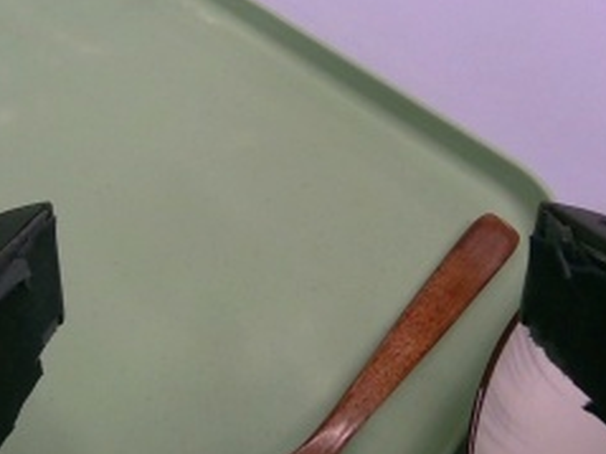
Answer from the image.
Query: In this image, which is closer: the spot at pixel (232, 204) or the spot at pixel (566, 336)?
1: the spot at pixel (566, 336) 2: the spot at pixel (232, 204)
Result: 1
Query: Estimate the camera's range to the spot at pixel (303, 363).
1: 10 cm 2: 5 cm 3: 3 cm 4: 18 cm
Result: 4
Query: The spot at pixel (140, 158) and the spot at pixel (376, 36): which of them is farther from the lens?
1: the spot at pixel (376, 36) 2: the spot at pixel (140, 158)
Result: 1
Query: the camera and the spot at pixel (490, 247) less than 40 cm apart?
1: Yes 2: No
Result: 1
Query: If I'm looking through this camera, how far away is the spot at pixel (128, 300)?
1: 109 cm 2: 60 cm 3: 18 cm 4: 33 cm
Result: 3
